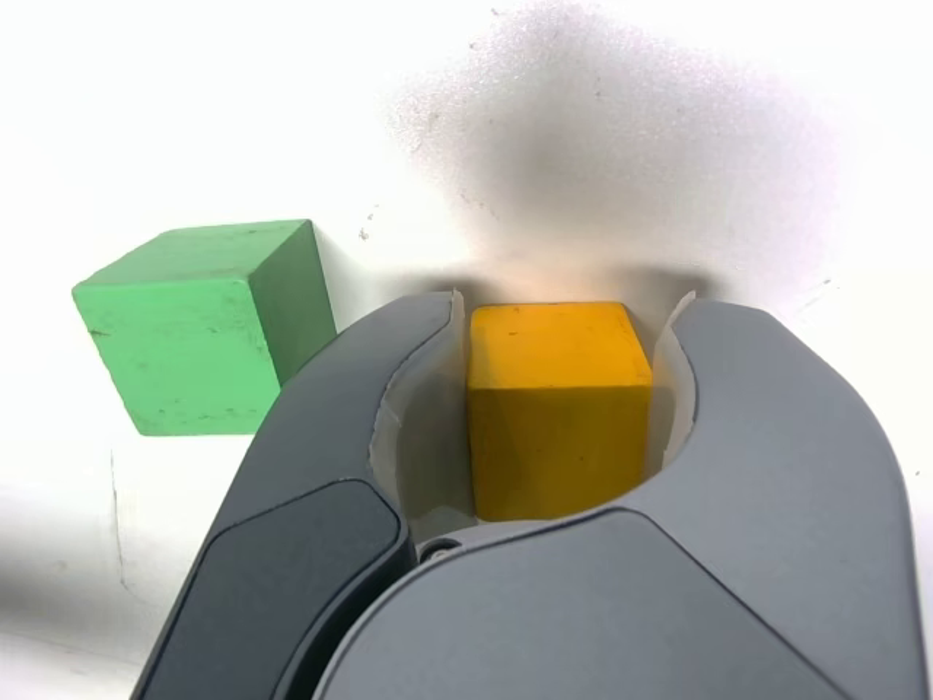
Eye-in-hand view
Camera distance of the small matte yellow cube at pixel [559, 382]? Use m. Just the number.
0.118
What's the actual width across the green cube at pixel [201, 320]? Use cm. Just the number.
5.4
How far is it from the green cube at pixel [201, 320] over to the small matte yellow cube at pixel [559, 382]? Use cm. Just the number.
7.6
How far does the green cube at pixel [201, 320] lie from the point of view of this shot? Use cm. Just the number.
11.9
